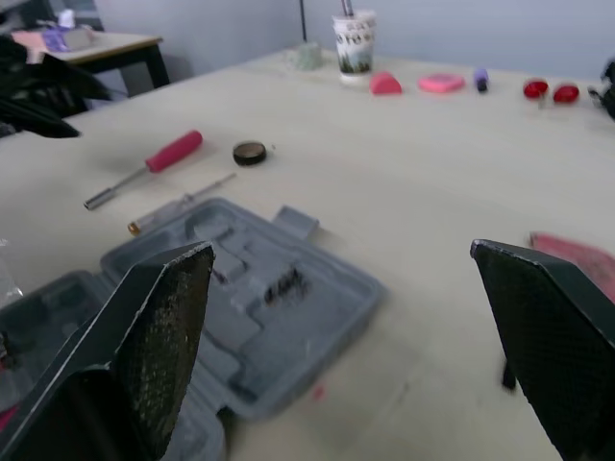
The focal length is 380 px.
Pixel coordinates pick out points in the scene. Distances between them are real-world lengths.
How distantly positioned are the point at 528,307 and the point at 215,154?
43.6 centimetres

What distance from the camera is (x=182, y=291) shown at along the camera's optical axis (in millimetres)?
77

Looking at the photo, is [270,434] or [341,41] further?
[341,41]

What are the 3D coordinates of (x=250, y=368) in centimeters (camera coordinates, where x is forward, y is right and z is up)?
(21.2, -3.1, -7.7)

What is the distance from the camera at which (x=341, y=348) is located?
227 millimetres

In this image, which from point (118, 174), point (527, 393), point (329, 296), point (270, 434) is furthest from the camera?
point (118, 174)

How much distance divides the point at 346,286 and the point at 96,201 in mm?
298

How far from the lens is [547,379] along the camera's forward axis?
7.1cm

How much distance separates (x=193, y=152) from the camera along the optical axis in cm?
47.6

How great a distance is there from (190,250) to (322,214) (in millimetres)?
256

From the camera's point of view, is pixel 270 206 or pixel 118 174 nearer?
pixel 270 206

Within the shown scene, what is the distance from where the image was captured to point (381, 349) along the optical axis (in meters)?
0.225

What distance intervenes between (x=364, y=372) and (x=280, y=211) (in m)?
0.152

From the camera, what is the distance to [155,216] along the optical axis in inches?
14.13

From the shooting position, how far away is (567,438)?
6.6 centimetres

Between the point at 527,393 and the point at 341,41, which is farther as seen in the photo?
the point at 341,41

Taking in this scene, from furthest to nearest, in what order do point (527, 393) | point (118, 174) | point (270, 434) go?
point (118, 174) > point (270, 434) > point (527, 393)

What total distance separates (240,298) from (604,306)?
0.215 meters

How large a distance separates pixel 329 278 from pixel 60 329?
186 mm

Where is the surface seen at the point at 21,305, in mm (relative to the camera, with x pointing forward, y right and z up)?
(262, -200, -52)

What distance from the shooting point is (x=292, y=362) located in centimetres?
21.4

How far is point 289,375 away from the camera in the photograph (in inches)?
8.16

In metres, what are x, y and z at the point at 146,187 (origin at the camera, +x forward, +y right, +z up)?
(0.414, -0.176, 0.049)
